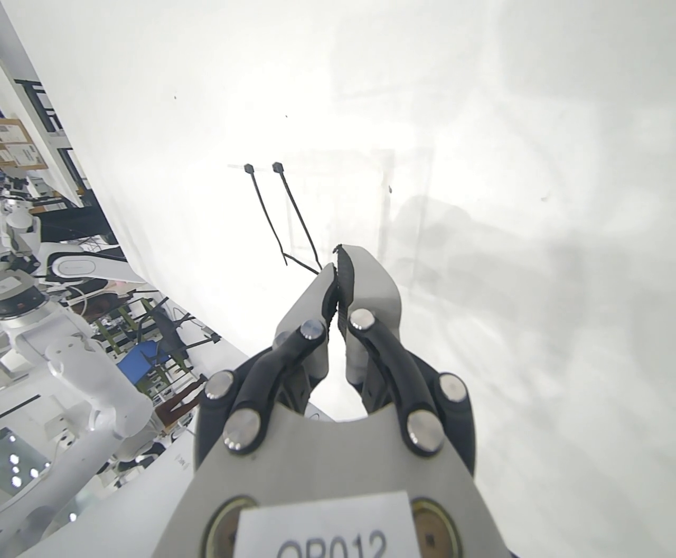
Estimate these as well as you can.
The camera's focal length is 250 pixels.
[request] How distant is point (617, 171) from the table at (476, 104)?
(A) 4.0 inches
(B) 13.7 inches
(C) 2.2 inches
(D) 7.4 inches
[reply] C
[request] In this picture, how far from the camera is point (475, 138)?
(A) 7.2 inches
(B) 4.1 inches
[reply] B
[request] The table at (476, 104) is how far from the camera?
(A) 3.9 inches
(B) 1.8 inches
[reply] A
[request] Point (544, 188) nearer to the lens than point (236, 163)?
(A) Yes
(B) No
[reply] A
